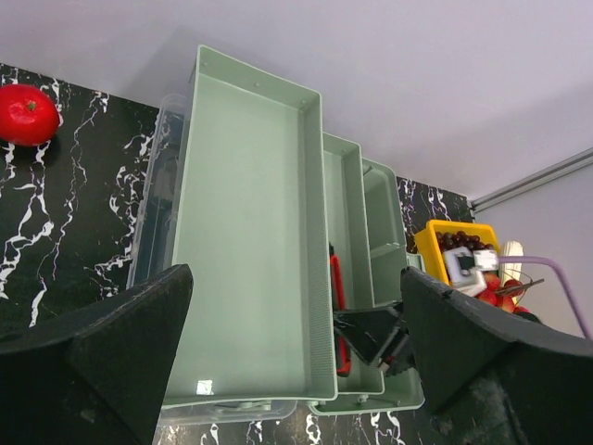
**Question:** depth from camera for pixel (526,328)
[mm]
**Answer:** ~83 mm

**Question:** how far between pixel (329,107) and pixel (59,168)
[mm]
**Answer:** ~437 mm

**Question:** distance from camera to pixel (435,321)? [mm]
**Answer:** ~111 mm

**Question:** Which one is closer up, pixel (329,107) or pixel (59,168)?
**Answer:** Pixel (59,168)

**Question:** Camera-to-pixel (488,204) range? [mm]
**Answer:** ~1034 mm

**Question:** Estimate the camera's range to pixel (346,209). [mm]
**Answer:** ~583 mm

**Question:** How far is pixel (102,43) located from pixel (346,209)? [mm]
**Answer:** ~424 mm

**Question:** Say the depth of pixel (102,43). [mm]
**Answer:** ~494 mm

